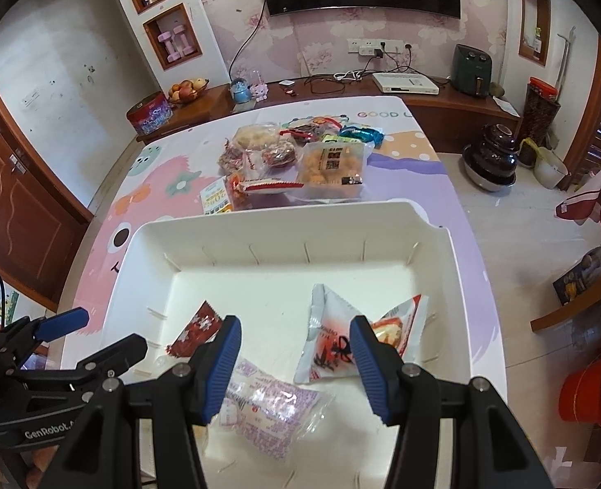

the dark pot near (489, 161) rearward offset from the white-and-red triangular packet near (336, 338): 0.796 metres
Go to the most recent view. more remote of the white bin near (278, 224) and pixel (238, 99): pixel (238, 99)
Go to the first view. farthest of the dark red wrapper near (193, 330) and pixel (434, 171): pixel (434, 171)
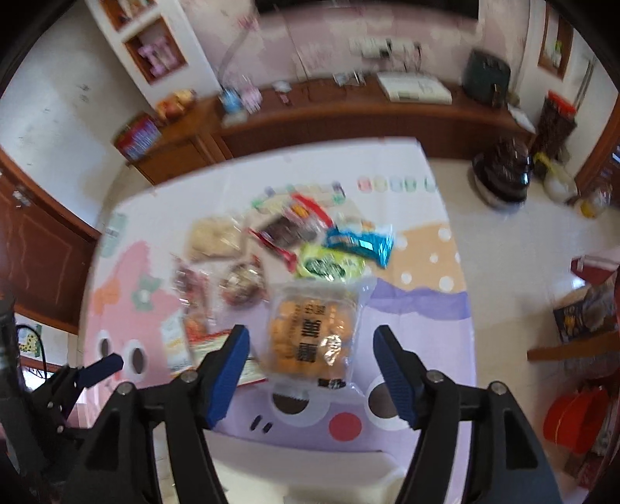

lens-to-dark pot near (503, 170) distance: 0.766 metres
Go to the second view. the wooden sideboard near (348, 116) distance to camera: 0.887 metres
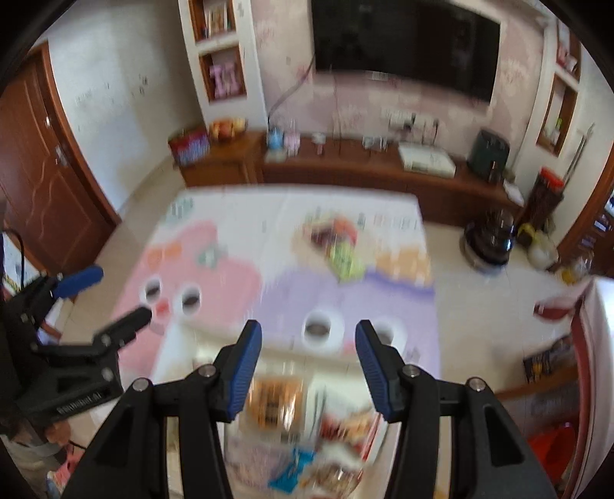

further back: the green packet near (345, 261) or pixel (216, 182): pixel (216, 182)
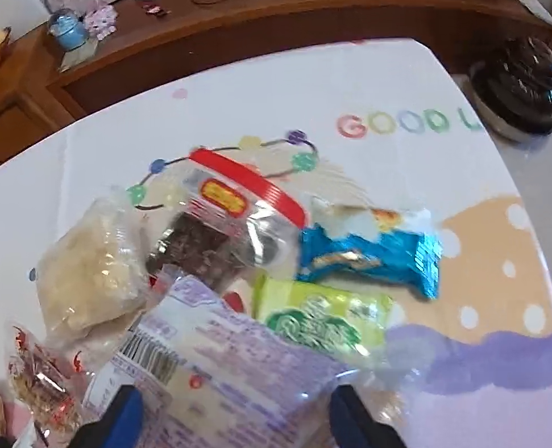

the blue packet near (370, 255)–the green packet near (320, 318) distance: 0.040 metres
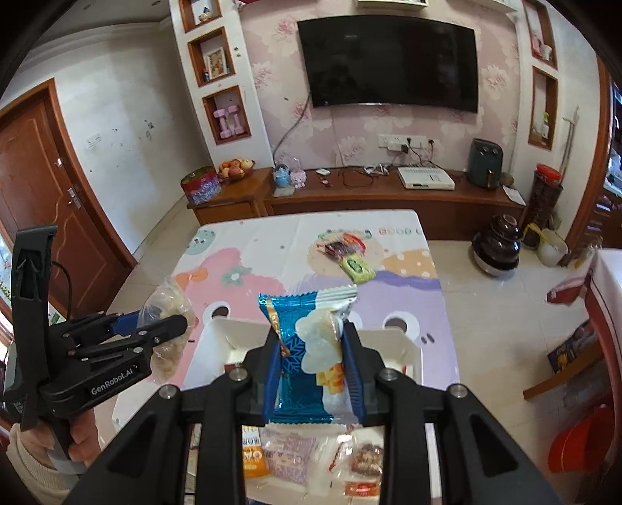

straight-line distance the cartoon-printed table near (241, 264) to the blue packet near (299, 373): 0.491 metres
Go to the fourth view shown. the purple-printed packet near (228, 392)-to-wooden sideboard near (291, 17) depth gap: 0.755 metres
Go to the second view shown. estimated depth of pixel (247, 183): 0.344 metres
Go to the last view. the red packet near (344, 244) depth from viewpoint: 0.524 metres
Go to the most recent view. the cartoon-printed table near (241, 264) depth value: 0.564 metres
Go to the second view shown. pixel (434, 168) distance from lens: 1.086 metres
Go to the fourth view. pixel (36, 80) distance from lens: 0.776 metres
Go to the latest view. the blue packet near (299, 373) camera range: 0.107 metres
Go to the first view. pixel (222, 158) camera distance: 0.381 metres
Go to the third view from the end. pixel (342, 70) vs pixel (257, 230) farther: pixel (342, 70)
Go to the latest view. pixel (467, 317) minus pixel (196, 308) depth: 0.547 metres
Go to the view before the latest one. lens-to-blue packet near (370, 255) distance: 0.166 metres
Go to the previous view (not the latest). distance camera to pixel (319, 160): 0.217 metres
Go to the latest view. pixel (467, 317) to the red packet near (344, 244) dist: 0.951 metres
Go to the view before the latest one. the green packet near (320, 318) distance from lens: 0.159 metres
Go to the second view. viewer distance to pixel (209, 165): 1.016 metres
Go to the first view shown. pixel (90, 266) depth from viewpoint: 0.364 metres
